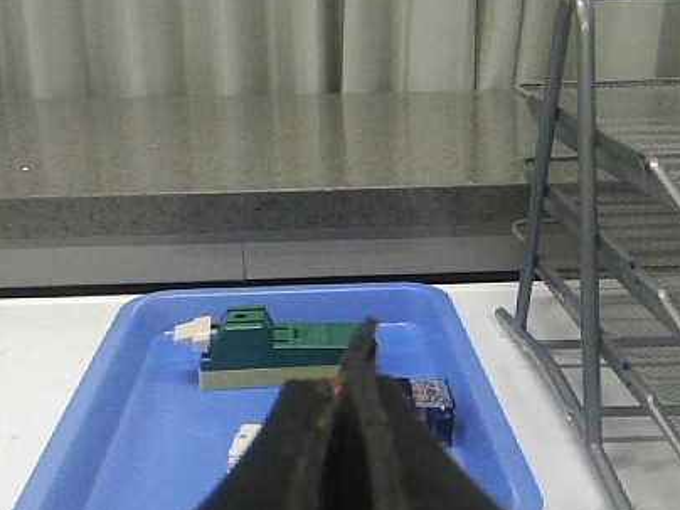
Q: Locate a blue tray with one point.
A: (100, 465)
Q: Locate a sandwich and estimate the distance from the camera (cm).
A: Sandwich not found
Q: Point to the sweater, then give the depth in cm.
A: Sweater not found
